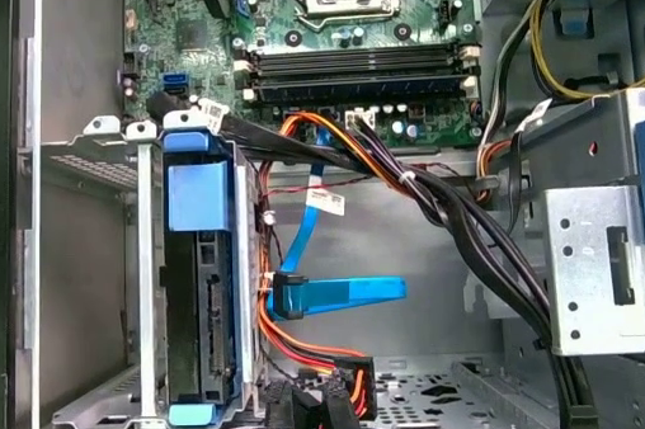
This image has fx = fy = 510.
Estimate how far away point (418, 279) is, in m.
0.344
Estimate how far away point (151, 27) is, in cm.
35.4
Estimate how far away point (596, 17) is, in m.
0.345
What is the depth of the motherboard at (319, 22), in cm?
35.3
